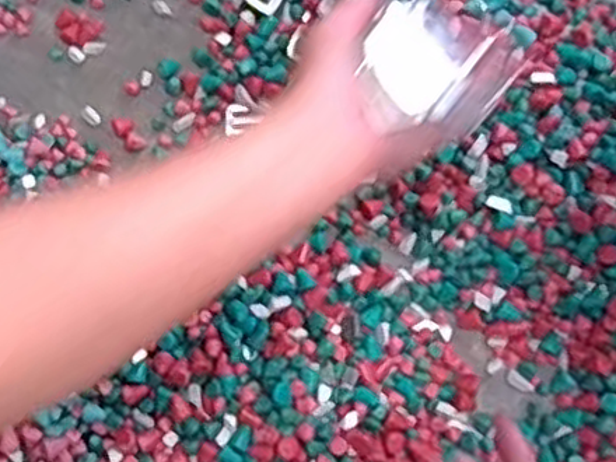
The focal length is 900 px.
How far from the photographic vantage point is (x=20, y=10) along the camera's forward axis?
0.650 metres

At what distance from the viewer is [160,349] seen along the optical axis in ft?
1.991

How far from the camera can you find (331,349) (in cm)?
61.7

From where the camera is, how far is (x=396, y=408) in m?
0.610

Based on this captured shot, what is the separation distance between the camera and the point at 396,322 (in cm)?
63.2

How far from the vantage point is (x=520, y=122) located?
637mm

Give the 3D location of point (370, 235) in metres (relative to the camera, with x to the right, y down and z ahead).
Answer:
(0.042, 0.002, 0.646)

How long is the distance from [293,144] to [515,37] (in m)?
0.283

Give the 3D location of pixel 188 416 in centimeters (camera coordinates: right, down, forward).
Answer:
(-8.0, 12.0, 60.0)

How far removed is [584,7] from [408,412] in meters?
0.315

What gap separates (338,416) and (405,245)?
128 mm

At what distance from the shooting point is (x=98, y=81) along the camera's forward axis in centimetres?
65.0

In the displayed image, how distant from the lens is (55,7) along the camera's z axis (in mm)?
654

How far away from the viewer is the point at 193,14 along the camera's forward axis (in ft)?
2.165

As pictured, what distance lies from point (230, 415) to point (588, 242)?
0.262m

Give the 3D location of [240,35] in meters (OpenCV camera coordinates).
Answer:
(-0.050, -0.142, 0.646)

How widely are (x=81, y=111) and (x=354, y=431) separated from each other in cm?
29.3

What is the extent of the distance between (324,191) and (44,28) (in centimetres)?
33.2
